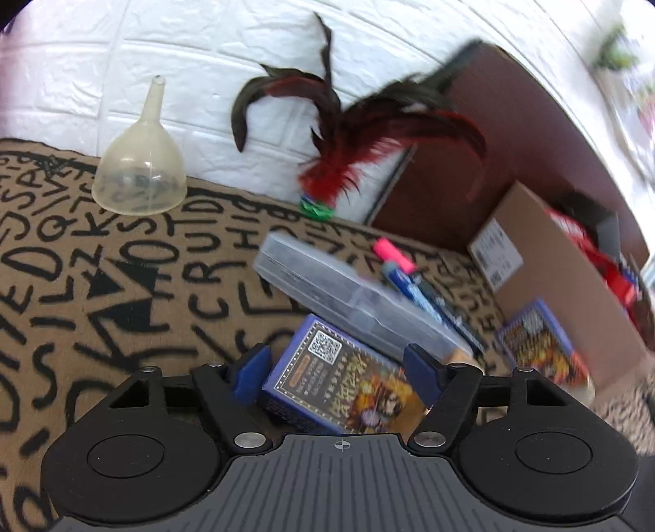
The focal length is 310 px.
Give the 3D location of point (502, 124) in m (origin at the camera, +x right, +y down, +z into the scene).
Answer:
(0.180, -0.172, 0.276)

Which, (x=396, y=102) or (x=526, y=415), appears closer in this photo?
(x=526, y=415)

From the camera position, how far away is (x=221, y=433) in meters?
0.062

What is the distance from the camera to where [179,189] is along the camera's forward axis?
227mm

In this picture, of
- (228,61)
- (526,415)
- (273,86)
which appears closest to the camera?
(526,415)

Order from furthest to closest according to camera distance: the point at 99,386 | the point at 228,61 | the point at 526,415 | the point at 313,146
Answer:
the point at 313,146 → the point at 228,61 → the point at 99,386 → the point at 526,415

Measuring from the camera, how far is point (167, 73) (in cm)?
19.8

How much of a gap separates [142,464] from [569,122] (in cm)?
47.6

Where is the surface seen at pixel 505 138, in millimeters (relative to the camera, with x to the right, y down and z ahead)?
(189, -161, 288)

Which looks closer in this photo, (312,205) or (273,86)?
(273,86)

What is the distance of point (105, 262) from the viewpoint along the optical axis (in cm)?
15.0

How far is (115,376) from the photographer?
11.1 centimetres

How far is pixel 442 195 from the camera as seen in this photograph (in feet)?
1.098

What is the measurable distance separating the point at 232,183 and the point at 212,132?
0.196 ft

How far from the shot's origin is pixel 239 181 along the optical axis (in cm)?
29.3

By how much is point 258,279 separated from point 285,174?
0.146m

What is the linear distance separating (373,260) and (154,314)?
190mm

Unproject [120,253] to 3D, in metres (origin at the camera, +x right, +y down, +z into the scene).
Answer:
(-0.141, -0.016, 0.160)

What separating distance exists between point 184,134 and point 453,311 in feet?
0.975

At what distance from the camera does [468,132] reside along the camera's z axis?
189mm

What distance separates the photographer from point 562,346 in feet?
0.690

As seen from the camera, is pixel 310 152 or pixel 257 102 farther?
pixel 310 152

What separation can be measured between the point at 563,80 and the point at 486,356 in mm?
357
